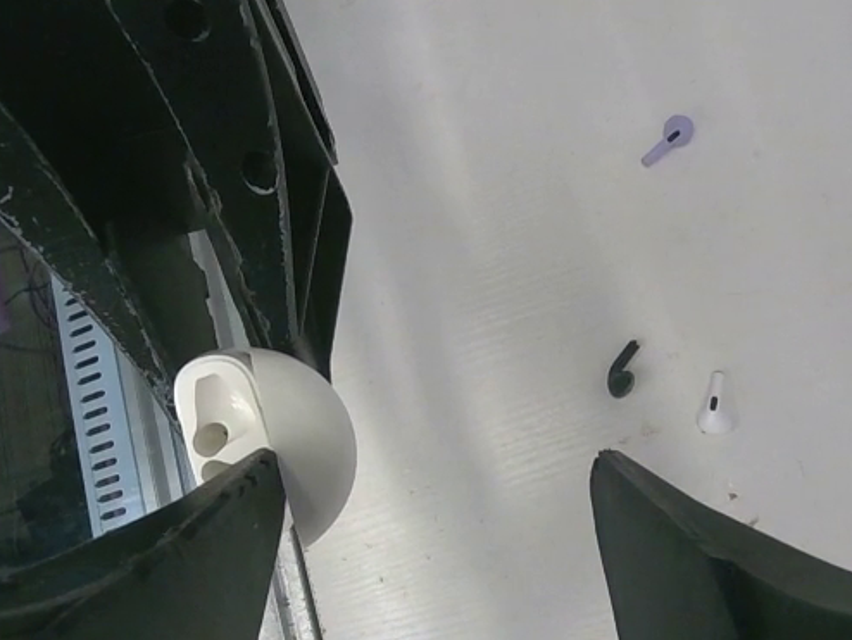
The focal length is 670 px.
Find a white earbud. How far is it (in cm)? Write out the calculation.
Pixel: (716, 411)
Edges: (716, 371), (716, 433)
Size in pixels = 433 − 371 = 62 px
Actual size ≈ 3.2 cm
Distance = focal length × actual size / size in pixels = 670 × 3.2 / 62 = 34.6 cm
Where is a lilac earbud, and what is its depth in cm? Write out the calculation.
Pixel: (678, 128)
Edges: (660, 159), (687, 117)
Size in pixels = √((687 − 660)² + (159 − 117)²) = 50 px
Actual size ≈ 2.7 cm
Distance = focal length × actual size / size in pixels = 670 × 2.7 / 50 = 36.2 cm
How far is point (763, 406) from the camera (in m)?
0.345
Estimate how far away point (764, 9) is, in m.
0.374
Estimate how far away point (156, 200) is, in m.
0.181
